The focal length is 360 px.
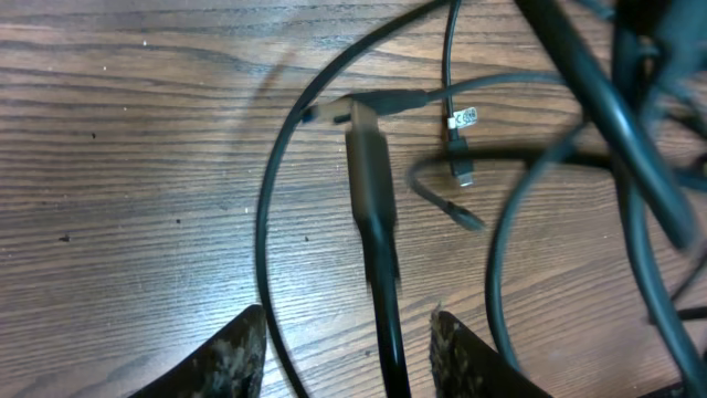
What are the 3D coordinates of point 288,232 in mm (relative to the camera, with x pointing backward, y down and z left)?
(-202, 19, 37)

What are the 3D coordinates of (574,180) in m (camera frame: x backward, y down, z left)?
(-0.262, -0.014, -0.162)

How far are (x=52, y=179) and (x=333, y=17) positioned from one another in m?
0.147

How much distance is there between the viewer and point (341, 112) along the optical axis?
0.189 metres

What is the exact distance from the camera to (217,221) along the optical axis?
18.7 cm

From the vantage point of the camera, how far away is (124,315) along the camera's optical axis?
18.7 cm

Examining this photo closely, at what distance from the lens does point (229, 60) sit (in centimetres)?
16.4

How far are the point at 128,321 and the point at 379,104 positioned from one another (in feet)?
0.580

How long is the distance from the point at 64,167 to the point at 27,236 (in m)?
0.037

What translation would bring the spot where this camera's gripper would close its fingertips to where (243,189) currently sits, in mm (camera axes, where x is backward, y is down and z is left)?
(-90, -39, 56)

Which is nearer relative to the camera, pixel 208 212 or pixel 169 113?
pixel 169 113

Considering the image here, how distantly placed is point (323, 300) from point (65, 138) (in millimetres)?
155

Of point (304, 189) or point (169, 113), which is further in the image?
point (304, 189)

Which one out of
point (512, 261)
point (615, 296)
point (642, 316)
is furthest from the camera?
point (642, 316)

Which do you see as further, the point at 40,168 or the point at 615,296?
the point at 615,296

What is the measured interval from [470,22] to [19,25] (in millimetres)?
203

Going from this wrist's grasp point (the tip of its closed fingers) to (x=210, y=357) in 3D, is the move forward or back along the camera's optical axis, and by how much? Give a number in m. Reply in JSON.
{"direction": "back", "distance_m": 0.030}

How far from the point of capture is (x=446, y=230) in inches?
9.38

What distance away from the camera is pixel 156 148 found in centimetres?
16.6

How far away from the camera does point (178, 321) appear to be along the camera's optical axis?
0.650 feet

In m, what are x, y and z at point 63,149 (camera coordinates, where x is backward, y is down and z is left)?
(-0.154, -0.022, 0.127)

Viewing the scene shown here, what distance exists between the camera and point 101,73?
0.492 ft

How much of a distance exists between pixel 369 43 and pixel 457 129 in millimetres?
74

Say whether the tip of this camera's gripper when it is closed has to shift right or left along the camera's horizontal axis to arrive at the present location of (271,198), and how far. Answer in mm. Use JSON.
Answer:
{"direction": "left", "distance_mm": 44}

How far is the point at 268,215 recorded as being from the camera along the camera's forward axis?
195mm

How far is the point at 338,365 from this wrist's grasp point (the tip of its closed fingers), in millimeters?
172

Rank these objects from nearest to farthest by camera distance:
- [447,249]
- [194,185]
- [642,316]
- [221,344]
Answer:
[221,344]
[194,185]
[447,249]
[642,316]
